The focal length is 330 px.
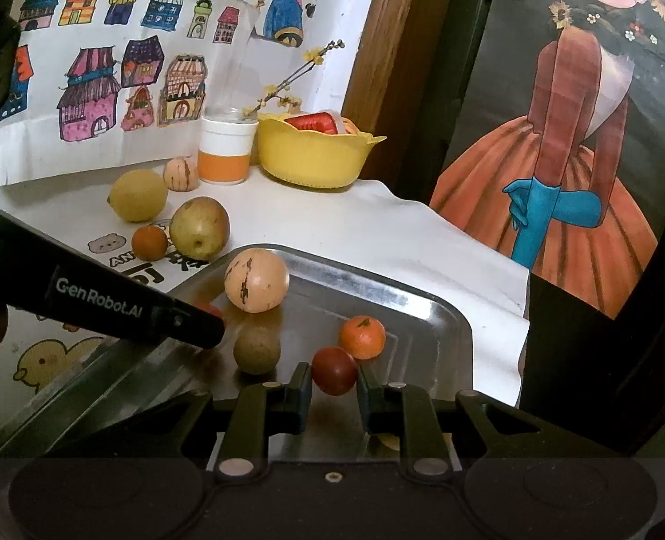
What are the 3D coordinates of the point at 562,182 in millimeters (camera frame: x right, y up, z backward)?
(520, 210, -605)

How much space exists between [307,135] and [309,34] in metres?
0.27

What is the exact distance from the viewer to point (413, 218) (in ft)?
1.65

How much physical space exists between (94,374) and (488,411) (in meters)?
0.18

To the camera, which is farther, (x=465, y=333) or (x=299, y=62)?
(x=299, y=62)

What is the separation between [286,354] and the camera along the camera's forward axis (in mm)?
197

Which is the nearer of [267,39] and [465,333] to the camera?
[465,333]

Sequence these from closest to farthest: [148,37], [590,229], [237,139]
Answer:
[148,37]
[237,139]
[590,229]

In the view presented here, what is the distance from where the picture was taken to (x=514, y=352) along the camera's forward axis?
25.6cm

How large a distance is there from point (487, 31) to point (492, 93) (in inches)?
6.44

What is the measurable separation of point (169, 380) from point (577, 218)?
32.24 inches

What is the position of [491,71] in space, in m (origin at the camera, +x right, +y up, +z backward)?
(0.360, 0.461, -0.597)

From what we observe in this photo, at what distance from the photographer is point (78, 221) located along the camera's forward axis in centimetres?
27.3

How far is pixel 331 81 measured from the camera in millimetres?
591

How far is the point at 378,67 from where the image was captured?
53.3 centimetres

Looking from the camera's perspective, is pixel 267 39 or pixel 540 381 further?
pixel 540 381

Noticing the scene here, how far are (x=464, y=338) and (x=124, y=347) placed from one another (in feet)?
0.74

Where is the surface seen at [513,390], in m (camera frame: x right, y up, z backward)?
(0.137, -0.089, -0.211)

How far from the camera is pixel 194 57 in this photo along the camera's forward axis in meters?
0.35

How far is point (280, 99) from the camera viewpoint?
434mm

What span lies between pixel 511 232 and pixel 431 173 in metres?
0.24

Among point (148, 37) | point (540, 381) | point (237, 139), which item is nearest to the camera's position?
point (148, 37)

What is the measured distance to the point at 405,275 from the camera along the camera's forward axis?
32.8cm
